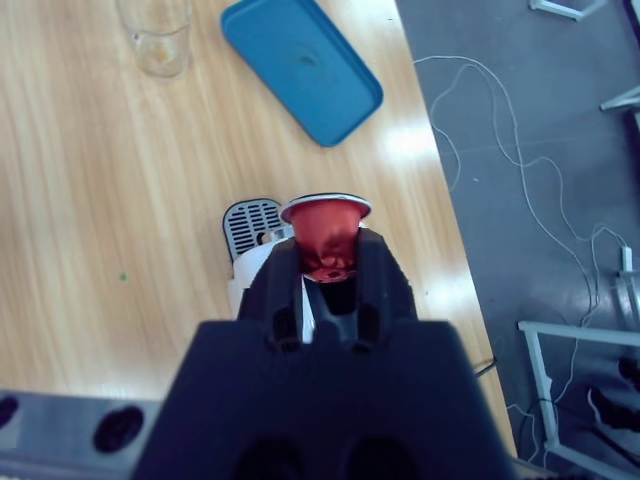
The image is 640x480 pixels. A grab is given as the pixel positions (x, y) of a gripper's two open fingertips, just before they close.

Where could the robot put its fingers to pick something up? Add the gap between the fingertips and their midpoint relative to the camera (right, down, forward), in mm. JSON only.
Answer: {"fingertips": [[120, 36], [202, 48]], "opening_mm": 88, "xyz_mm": [-195, -250, 346]}

